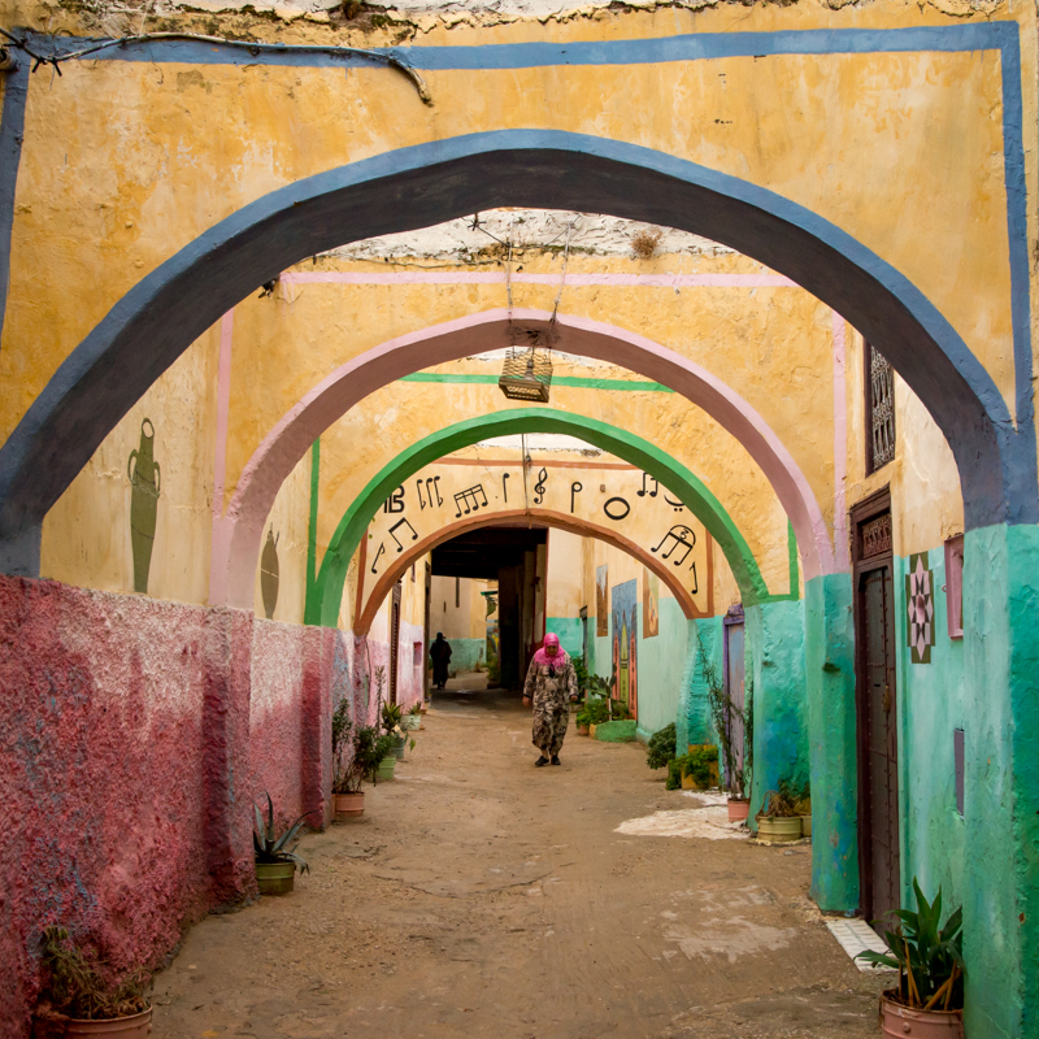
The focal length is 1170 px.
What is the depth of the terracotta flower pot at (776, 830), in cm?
839.1
